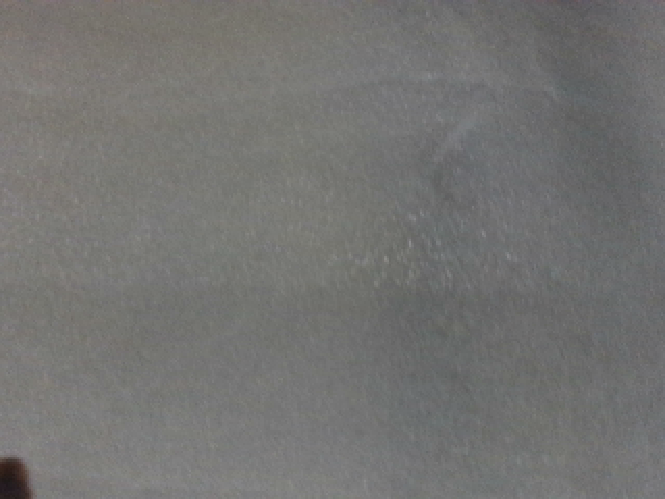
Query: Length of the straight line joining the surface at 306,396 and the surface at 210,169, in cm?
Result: 9.3
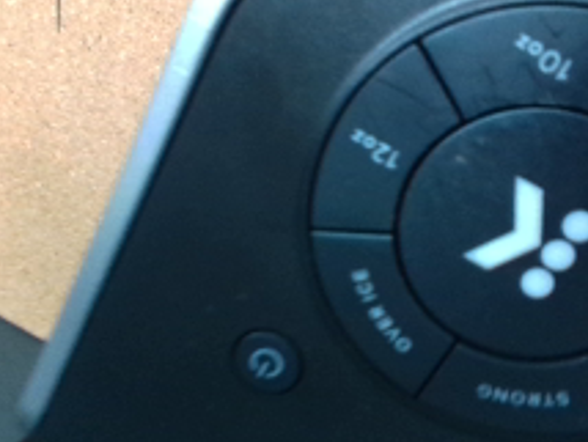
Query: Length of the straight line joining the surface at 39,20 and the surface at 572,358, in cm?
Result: 41.1
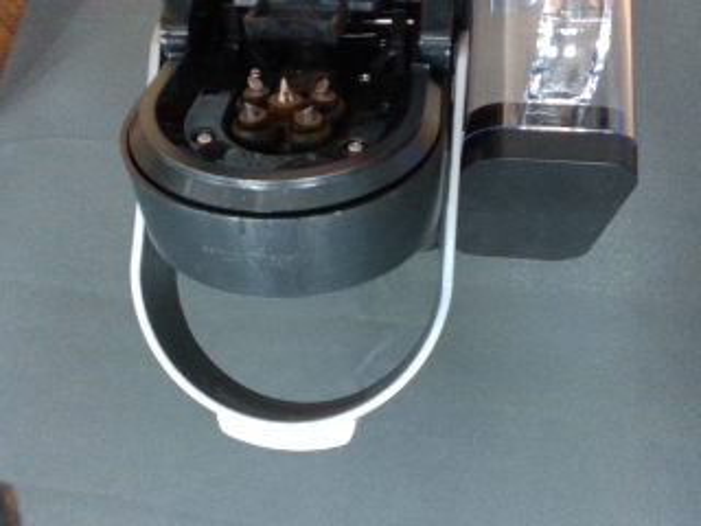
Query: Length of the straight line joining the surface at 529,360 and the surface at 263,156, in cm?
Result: 31.4
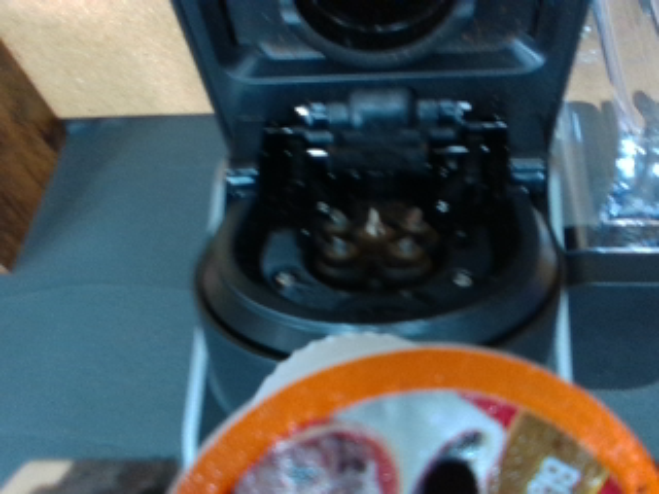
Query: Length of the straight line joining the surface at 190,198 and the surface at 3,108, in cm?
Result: 18.3
